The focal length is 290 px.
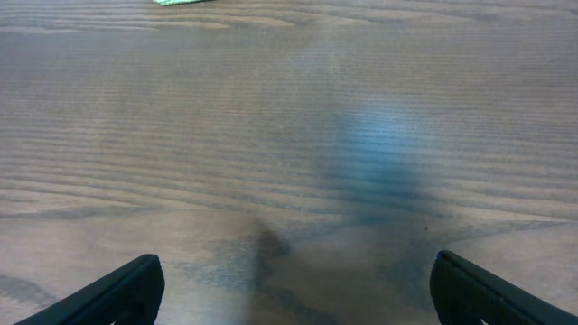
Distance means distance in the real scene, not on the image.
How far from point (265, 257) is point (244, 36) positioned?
20.0 cm

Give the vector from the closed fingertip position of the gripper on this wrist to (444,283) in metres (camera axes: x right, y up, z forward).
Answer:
(0.044, 0.000, -0.013)

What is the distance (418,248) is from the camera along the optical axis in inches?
6.76

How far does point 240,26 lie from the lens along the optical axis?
27.8cm

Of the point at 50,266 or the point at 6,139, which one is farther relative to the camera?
the point at 6,139

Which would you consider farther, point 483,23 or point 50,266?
point 483,23

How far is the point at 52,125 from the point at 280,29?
0.211m

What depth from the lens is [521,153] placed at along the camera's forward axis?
194 mm

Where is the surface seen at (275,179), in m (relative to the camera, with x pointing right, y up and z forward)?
(-0.011, -0.011, 0.201)

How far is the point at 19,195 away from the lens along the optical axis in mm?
211

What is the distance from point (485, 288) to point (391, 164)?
13.5 centimetres

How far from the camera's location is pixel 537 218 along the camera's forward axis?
0.571 feet

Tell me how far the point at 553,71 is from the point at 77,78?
0.399 meters

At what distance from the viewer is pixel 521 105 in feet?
0.696

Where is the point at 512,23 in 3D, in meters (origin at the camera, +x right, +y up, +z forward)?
(0.191, 0.121, 0.252)

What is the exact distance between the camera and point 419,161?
198mm

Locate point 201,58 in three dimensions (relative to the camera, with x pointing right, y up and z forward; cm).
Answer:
(-8.1, 9.5, 26.3)

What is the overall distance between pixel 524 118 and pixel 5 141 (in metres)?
0.399

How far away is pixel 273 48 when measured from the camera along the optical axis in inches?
10.26

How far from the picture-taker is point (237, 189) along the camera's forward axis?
0.654ft

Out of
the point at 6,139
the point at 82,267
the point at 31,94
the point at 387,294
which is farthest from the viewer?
the point at 31,94

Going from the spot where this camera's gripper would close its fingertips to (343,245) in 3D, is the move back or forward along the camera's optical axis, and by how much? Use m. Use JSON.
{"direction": "forward", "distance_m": 0.081}

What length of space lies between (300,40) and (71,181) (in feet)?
0.708

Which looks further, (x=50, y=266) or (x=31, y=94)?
(x=31, y=94)

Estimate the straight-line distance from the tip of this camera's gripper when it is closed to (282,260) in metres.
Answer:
0.084

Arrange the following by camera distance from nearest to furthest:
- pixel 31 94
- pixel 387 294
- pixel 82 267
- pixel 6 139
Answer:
pixel 387 294, pixel 82 267, pixel 6 139, pixel 31 94

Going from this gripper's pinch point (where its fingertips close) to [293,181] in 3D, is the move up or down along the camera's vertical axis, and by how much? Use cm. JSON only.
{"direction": "up", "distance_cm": 2.2}
